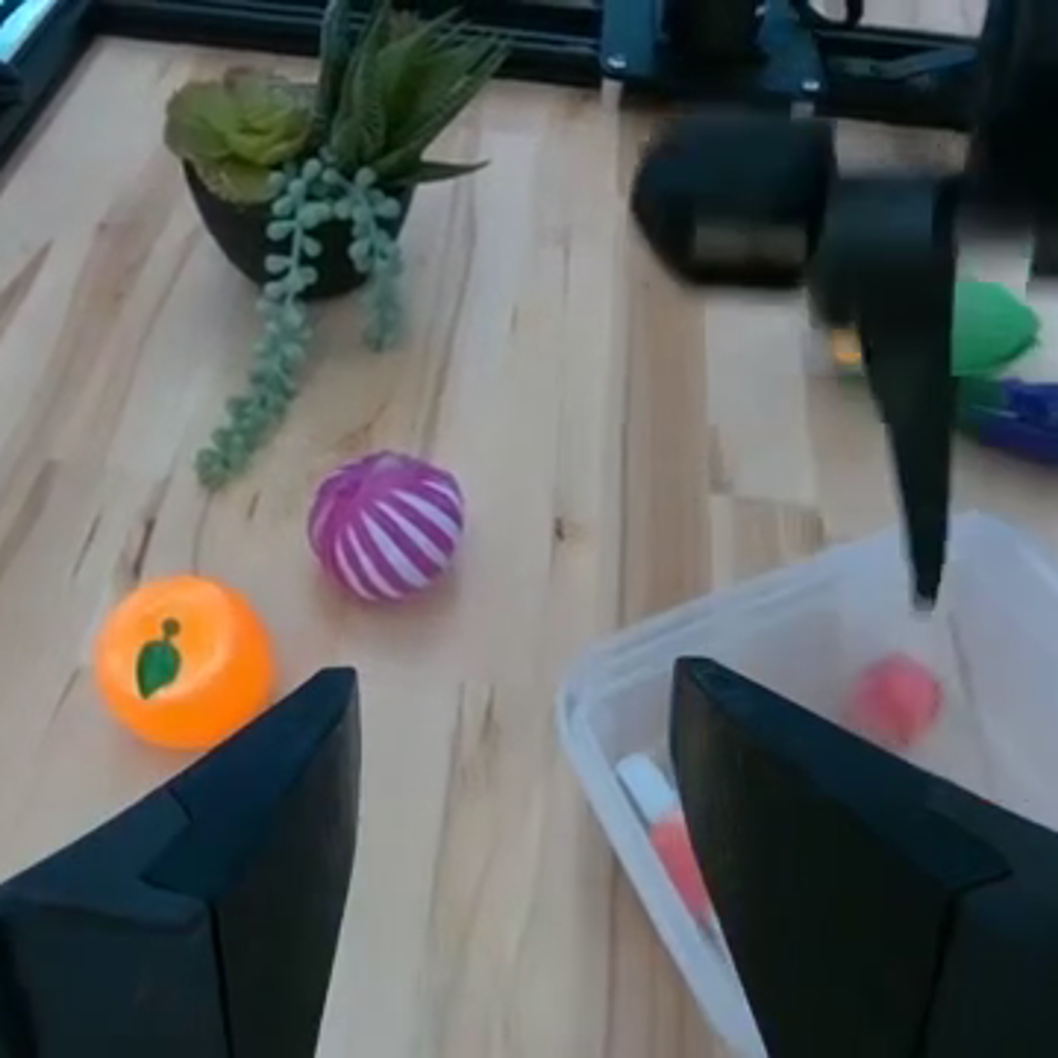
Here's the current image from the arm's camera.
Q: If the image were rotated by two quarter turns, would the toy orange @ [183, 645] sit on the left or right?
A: right
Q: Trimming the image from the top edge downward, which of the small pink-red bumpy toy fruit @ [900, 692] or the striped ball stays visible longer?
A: the small pink-red bumpy toy fruit
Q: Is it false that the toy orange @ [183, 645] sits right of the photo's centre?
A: yes
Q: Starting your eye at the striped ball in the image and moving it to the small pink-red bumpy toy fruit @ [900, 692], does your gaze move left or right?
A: right
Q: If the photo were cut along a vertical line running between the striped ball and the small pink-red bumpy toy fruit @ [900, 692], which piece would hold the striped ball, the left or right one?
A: left
